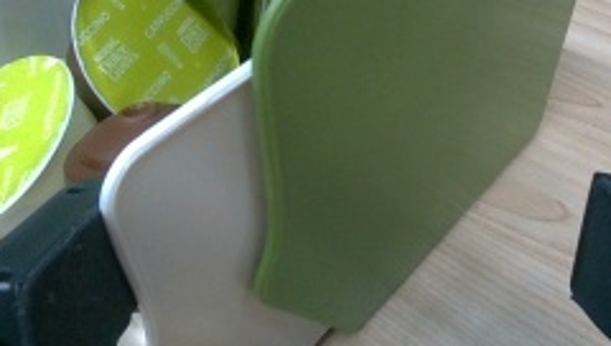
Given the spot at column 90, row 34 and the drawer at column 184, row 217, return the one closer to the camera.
the drawer at column 184, row 217
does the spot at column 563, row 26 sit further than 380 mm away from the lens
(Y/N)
N
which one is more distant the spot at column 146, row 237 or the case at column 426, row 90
the case at column 426, row 90
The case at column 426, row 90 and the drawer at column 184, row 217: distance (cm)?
7.2 cm
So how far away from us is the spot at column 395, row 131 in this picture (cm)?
12.9 cm
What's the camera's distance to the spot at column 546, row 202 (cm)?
20.8 cm
